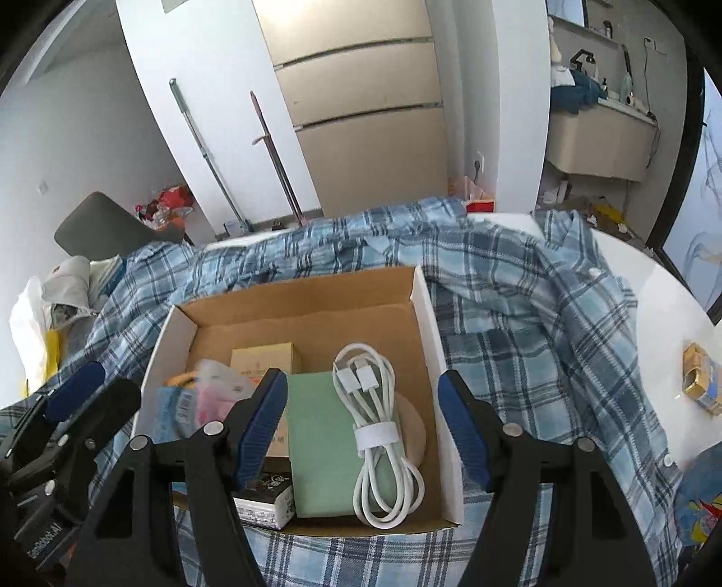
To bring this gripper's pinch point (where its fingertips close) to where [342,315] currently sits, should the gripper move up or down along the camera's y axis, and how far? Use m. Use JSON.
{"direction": "up", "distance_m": 0.024}

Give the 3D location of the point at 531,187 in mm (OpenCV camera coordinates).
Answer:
(791, -526, 1025)

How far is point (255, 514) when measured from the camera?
0.110 metres

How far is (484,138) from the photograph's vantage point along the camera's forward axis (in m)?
1.015

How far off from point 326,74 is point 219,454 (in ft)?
3.187

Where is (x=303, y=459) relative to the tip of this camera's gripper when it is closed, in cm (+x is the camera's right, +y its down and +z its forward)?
(-3.5, 5.8, 1.6)

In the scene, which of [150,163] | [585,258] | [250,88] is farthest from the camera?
[150,163]

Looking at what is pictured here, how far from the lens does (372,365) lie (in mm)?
170

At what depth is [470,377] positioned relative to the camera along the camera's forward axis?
0.187 metres

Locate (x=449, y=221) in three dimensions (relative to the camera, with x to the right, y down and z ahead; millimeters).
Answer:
(101, -90, 291)

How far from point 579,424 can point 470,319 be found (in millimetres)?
125

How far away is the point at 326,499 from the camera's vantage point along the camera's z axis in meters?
0.130

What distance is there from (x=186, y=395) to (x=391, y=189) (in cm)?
101.8

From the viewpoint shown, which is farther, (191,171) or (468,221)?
(191,171)

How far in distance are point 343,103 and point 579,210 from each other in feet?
5.242

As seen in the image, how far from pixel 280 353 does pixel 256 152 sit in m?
1.510

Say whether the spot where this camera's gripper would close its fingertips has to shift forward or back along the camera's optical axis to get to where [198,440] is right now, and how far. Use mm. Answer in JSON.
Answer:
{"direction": "back", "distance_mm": 67}

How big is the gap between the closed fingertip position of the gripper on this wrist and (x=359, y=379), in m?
0.033

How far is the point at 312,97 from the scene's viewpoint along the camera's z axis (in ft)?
2.371

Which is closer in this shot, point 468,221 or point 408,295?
point 408,295

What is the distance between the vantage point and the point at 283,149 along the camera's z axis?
1.319 m

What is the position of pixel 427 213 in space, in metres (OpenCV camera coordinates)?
(0.081, -0.105, 0.314)

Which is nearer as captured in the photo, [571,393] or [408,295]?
[571,393]

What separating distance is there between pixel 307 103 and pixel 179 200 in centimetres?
225.3

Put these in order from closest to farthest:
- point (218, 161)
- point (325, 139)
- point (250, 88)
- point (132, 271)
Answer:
point (132, 271) → point (325, 139) → point (250, 88) → point (218, 161)

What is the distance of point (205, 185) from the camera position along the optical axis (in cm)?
143.9

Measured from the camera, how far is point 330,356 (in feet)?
0.715
